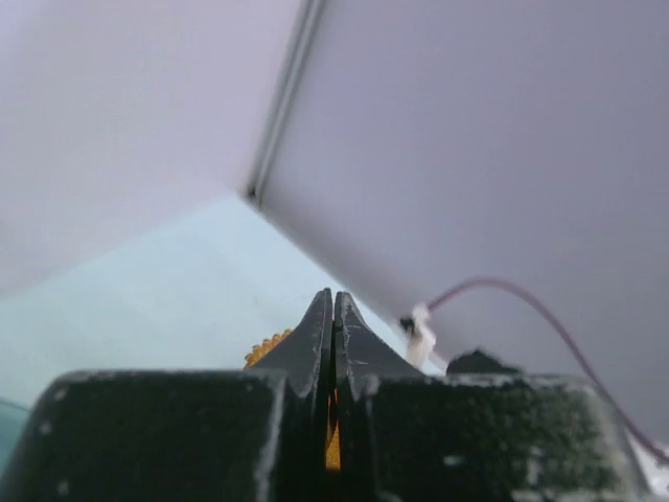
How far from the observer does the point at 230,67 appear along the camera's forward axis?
25.02 inches

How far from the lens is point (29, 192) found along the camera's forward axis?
19.35 inches

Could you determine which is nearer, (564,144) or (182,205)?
(564,144)

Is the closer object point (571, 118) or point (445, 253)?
point (571, 118)

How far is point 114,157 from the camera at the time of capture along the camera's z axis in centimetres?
56.4

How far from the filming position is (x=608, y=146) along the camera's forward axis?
0.557m

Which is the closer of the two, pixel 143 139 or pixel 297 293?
pixel 143 139

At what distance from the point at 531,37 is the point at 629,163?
21.8 centimetres

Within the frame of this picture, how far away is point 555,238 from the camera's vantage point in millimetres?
647

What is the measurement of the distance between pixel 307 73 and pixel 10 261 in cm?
55.3

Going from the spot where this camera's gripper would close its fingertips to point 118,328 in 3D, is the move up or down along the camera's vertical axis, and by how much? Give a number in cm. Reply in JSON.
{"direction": "down", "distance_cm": 10.9}

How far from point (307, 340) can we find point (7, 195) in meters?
0.539

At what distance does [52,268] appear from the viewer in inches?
23.77

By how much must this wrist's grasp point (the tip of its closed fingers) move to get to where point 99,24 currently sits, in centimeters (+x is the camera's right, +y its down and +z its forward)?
(-25.3, -25.1, 28.3)

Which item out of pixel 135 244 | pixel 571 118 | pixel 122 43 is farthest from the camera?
pixel 135 244

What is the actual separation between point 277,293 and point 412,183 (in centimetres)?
32.2

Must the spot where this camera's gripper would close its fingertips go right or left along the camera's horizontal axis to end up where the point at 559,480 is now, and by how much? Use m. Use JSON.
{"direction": "right", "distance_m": 0.018}

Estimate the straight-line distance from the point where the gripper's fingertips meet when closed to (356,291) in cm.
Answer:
73.4

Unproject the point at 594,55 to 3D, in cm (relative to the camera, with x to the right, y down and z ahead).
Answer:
(33.0, -24.3, 52.5)

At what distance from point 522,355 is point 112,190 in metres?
0.762

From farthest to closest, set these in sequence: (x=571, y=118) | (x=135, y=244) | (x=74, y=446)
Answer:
1. (x=135, y=244)
2. (x=571, y=118)
3. (x=74, y=446)

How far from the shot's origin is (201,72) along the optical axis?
59.3 cm

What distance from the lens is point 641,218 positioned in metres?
0.573

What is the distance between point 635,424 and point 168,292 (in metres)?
0.848

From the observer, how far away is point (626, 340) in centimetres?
65.6

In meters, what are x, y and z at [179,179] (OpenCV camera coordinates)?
(-0.280, -0.115, 0.713)

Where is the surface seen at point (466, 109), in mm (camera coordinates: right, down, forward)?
(199, -211, 633)
